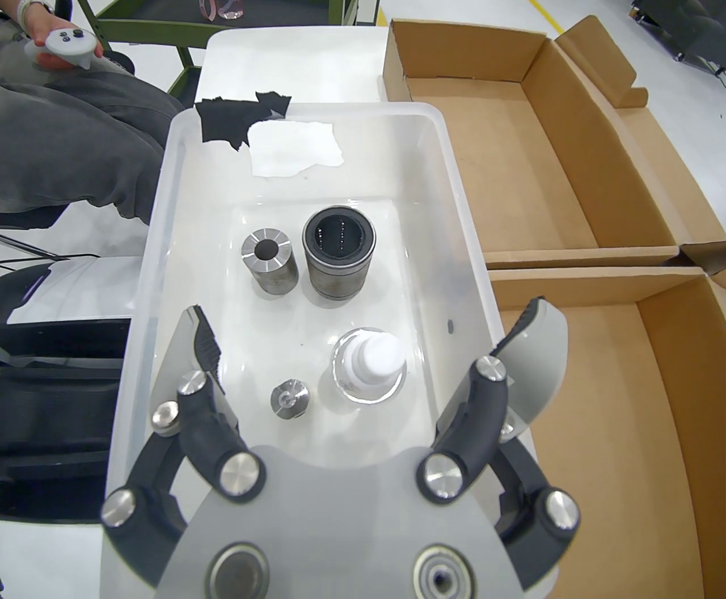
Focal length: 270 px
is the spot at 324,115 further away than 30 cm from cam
No.
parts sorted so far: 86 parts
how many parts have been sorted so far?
86 parts
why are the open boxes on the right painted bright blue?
they aren't blue, they're plain brown cardboard.
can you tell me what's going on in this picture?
a two-fingered gripper is hovering over a white plastic bin holding a few metal parts and a clear bottle with a white top, with open boxes to the right and a seated person at the left.
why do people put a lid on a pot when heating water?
the lid traps heat and steam, so the water boils faster.
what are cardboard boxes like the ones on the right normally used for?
they're normally used for packing, storing or shipping things.
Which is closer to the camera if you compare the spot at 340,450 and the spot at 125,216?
The spot at 340,450.
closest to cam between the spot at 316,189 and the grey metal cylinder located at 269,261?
The grey metal cylinder located at 269,261.
